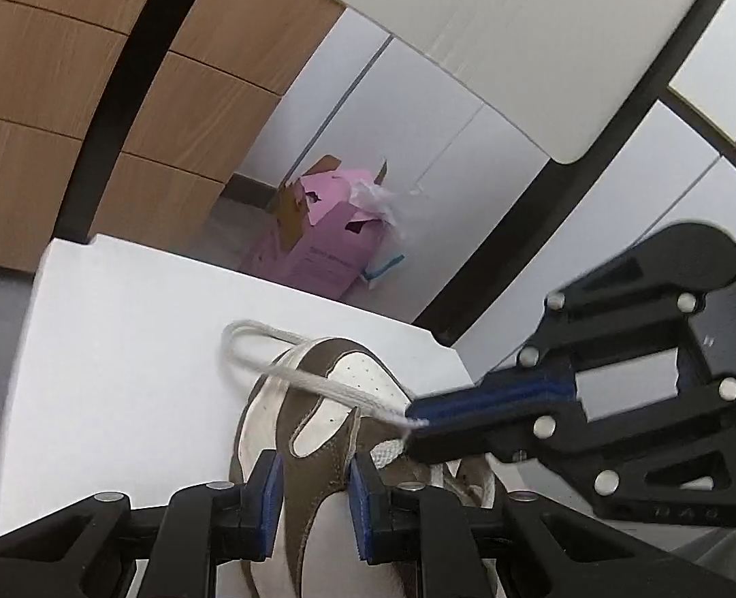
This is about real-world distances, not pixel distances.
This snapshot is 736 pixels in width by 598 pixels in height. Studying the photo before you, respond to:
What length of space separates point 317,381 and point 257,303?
13.0 cm

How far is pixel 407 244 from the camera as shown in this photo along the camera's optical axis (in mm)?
836

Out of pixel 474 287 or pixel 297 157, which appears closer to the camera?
pixel 474 287

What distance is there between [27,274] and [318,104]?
2.394ft

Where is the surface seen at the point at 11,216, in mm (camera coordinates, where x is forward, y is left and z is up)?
(550, 465, 120)

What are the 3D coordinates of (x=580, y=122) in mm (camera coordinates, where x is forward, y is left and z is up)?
(348, -163, 135)

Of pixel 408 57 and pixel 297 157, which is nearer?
pixel 408 57

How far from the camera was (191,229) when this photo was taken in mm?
691

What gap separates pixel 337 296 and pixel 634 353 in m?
0.76

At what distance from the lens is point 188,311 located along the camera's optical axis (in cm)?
27.9

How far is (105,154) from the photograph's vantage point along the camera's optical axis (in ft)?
0.78

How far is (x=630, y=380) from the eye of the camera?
1.749ft

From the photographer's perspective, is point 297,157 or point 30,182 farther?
point 297,157

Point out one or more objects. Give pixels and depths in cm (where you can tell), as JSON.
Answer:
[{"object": "pink box", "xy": [328, 234], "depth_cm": 82.1}, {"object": "white chair seat", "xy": [130, 349], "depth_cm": 23.3}, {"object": "lace", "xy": [314, 387]}]

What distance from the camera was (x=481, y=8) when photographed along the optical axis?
0.877ft

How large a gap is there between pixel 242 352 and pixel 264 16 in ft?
1.35

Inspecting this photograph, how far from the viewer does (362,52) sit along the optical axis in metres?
1.04

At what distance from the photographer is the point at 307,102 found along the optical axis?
1.10 m
